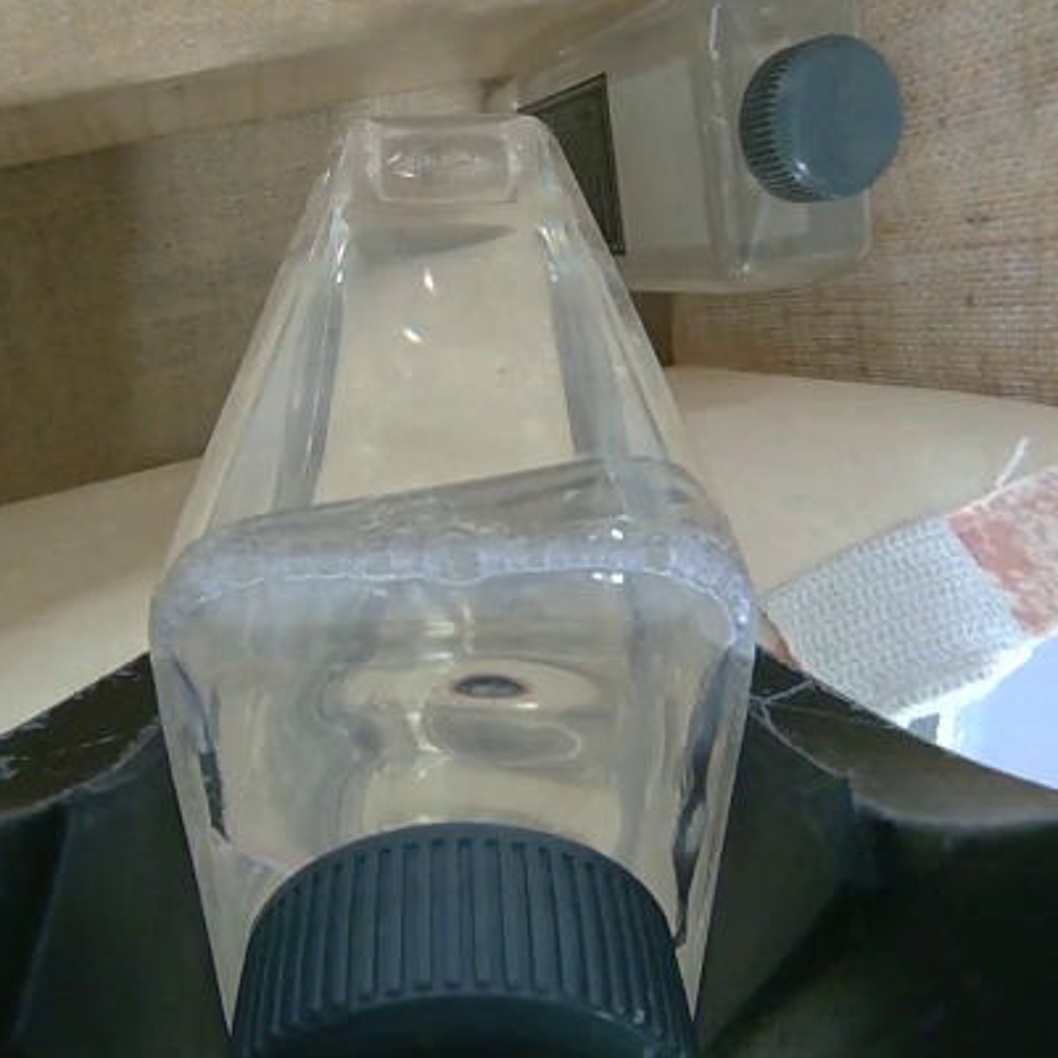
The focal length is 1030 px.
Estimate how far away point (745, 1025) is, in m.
0.08
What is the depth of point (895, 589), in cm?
17.9
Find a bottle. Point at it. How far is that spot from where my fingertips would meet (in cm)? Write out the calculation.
Where the fingertips would meet: at (462, 592), depth: about 14.9 cm
Bottle: at (724, 122), depth: about 23.7 cm
Ahead = object depth - fingertip depth = 23.7 - 14.9 = 8.8 cm
Right of the fingertips: about 5.9 cm
Down from the fingertips: about -9.8 cm
Straight-line distance = sqrt(ahead^2 + right^2 + down^2) = sqrt(8.8^2 + 5.9^2 + (-9.8)^2) = 14.4 cm
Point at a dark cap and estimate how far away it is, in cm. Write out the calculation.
Position in the image: (824, 104)
Opposite edges: (741, 143), (901, 98)
Apparent size = sqrt((901 - 741)^2 + (143 - 98)^2) = 166 px
Physical size: about 3.9 cm
Distance = focal length * physical size / apparent size = 1030 * 3.9 / 166 = 24.2 cm
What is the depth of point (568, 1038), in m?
0.07
